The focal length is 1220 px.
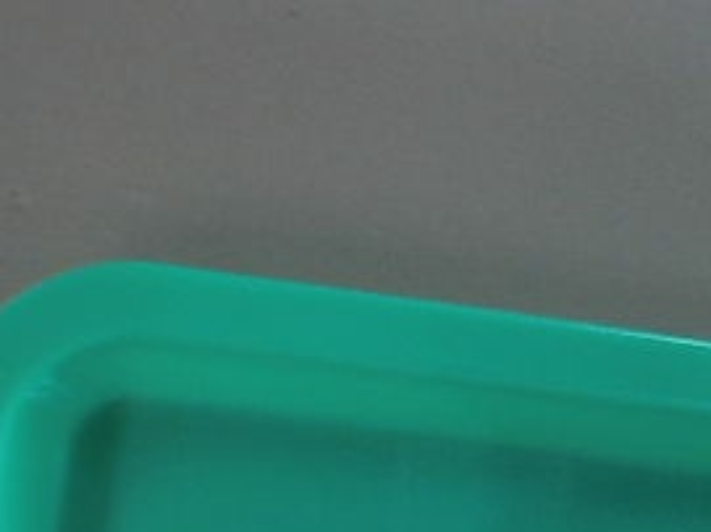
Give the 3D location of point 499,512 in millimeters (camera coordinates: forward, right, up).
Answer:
(259, 31, -53)

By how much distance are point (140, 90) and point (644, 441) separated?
0.424ft

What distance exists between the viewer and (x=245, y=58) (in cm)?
26.6

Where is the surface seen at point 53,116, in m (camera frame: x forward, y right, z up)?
(0.257, -0.063, 0.031)

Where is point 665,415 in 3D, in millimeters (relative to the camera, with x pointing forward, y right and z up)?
(242, 61, -30)

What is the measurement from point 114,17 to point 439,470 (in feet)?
0.390

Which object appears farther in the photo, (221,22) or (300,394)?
(221,22)

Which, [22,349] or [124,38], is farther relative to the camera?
[124,38]

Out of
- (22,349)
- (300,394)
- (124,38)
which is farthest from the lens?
(124,38)

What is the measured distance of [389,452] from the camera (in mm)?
256

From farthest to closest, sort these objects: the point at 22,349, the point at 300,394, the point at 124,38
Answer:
the point at 124,38, the point at 300,394, the point at 22,349

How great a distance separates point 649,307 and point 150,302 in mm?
116

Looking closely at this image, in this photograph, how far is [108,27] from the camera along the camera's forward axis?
0.262 m

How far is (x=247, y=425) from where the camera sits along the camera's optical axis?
0.251m

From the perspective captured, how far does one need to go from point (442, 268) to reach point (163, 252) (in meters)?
0.060

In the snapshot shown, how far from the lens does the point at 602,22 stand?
28.3cm

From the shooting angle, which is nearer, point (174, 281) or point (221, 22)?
point (174, 281)

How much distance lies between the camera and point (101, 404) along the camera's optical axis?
0.242 m

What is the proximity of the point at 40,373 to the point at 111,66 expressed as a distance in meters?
0.076

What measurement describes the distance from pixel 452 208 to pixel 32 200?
0.090 metres

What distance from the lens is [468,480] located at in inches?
10.18

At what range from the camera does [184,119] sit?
262 millimetres

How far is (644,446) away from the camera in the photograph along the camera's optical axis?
0.844ft
